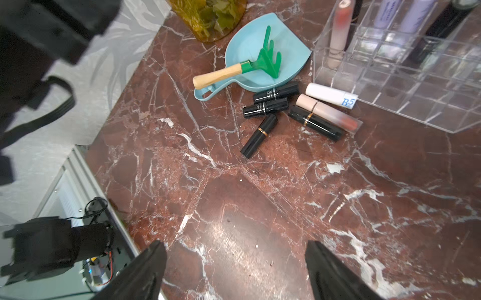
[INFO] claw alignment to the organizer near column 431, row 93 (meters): 0.247 right, 0.054 up
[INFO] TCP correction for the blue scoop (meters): 0.020 right, 0.118 up
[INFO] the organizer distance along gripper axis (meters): 0.161
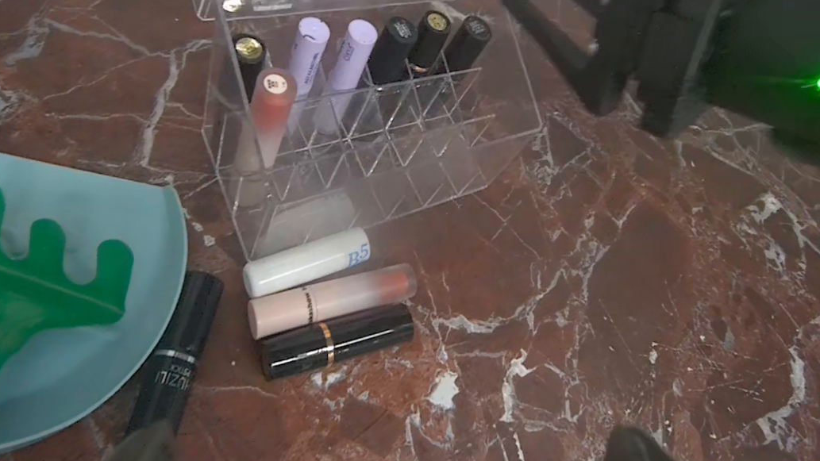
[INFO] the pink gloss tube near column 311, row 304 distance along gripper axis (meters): 0.148
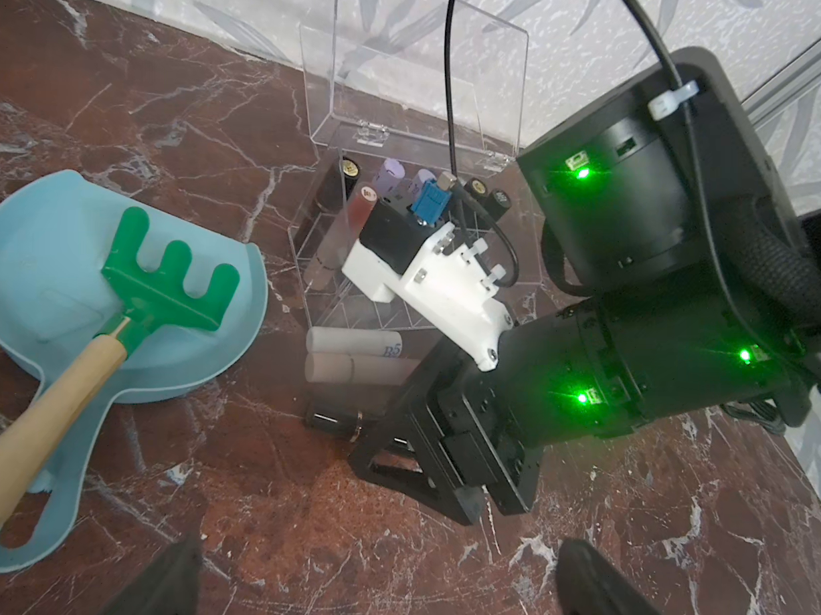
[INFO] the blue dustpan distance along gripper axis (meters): 0.157
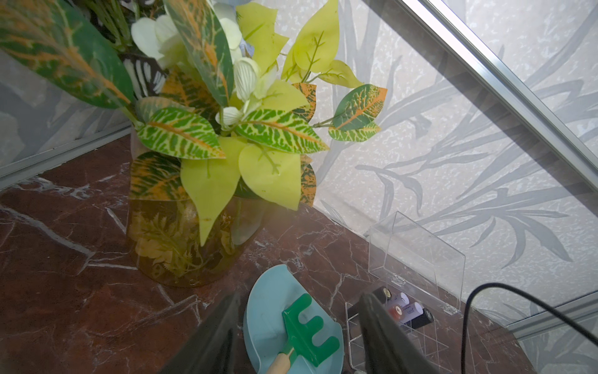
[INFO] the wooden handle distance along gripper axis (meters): 0.055
